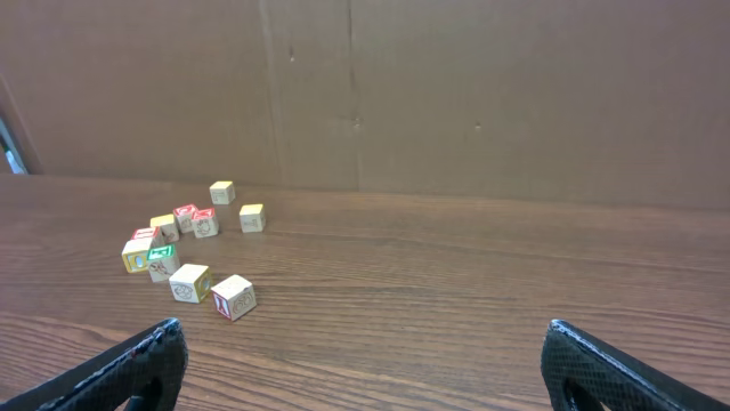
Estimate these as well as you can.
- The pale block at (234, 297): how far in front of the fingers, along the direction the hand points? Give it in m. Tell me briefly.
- Around 0.219 meters to go.
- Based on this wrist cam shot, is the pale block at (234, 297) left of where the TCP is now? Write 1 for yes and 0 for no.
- 1
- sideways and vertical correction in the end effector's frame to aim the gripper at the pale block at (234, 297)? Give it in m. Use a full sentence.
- Move the gripper 0.126 meters to the left and 0.163 meters down.
